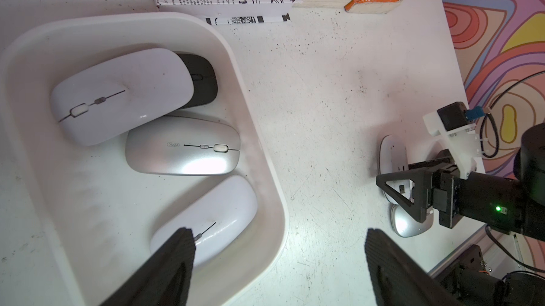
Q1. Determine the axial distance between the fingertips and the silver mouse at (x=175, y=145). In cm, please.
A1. 11.4cm

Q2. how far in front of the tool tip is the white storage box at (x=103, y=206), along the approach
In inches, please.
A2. 3.0in

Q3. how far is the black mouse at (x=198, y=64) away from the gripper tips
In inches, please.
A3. 8.1in

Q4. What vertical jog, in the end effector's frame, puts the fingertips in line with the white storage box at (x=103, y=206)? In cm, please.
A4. down: 6.3cm

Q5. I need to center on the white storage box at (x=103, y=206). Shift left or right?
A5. left

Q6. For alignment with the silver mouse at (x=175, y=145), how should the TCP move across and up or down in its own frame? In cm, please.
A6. left: 11.3cm / down: 2.2cm

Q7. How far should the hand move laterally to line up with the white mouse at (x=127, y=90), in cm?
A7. left: 14.2cm

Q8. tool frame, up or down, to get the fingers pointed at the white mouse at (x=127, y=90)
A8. up

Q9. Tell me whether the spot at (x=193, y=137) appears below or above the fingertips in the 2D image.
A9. above

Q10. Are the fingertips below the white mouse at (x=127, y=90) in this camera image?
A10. yes

